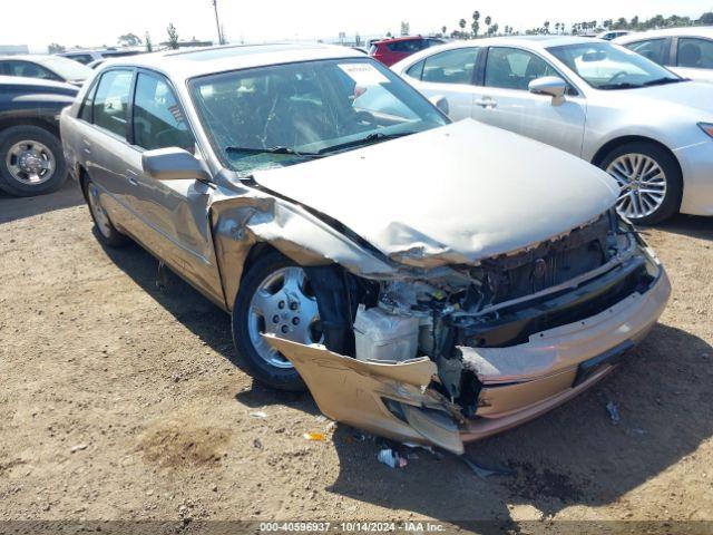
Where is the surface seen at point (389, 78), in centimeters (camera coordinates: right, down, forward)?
(24, -137, 437)

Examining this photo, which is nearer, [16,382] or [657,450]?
[657,450]

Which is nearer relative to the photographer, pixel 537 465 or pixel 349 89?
pixel 537 465

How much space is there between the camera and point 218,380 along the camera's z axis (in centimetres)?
350

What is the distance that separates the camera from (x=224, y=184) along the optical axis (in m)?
3.21

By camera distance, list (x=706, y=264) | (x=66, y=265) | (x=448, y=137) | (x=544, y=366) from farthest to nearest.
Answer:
(x=66, y=265) > (x=706, y=264) > (x=448, y=137) > (x=544, y=366)

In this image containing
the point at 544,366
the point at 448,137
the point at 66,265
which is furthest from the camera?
the point at 66,265

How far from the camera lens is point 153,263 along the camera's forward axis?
5.36m

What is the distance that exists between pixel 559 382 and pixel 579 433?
449 millimetres

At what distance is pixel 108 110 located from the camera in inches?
191

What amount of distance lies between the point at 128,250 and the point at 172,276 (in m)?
0.99

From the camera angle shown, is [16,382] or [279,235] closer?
[279,235]

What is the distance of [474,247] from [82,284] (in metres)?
3.76

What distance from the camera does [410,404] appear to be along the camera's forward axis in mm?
2504

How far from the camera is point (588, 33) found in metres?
36.3

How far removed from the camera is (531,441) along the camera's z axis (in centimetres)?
284

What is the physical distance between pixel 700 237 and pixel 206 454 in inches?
174

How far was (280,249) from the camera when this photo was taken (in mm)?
2859

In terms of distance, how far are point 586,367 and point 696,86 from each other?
4567 millimetres

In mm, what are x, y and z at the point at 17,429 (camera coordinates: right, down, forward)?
(-1816, 868, 3229)

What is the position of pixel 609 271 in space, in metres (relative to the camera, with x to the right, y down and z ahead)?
(1.24, 0.02, 2.95)

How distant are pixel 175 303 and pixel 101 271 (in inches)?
45.2

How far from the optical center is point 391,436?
2635mm
